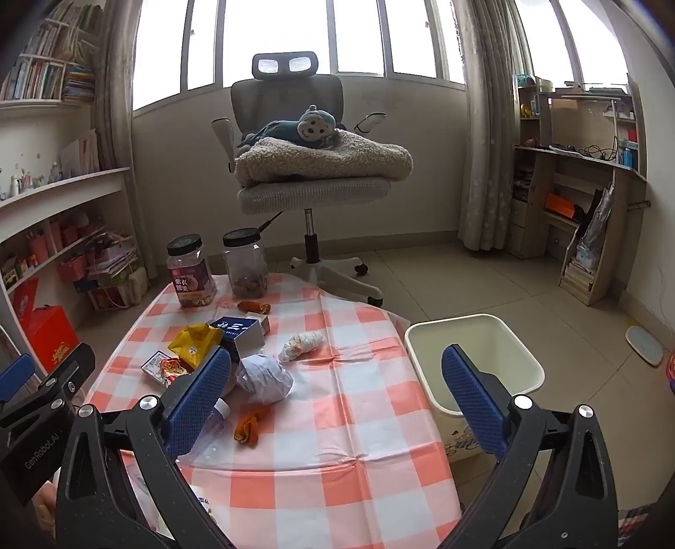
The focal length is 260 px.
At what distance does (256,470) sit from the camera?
242 mm

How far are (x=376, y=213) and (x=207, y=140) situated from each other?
108.4 cm

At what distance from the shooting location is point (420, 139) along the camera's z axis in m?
1.37

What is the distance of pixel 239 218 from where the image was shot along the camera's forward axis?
55.06 inches

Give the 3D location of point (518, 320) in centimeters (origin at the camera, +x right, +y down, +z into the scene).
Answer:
(73.7, 17.9, 86.6)

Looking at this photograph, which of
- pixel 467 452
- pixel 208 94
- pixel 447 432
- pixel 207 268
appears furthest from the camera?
pixel 208 94

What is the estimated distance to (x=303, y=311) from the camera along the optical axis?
56.5 cm

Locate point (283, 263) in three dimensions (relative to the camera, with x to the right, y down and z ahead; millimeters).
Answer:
(-316, -74, 1501)

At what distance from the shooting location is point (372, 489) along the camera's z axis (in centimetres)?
21.9

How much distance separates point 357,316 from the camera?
0.54 m

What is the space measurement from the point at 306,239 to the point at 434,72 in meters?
1.38

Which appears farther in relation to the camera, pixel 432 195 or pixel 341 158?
pixel 432 195

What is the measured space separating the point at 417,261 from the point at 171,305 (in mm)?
1234

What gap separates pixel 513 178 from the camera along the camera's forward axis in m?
1.26

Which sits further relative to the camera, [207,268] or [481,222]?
[481,222]

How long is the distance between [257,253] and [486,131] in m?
1.34

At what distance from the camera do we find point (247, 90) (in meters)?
0.89
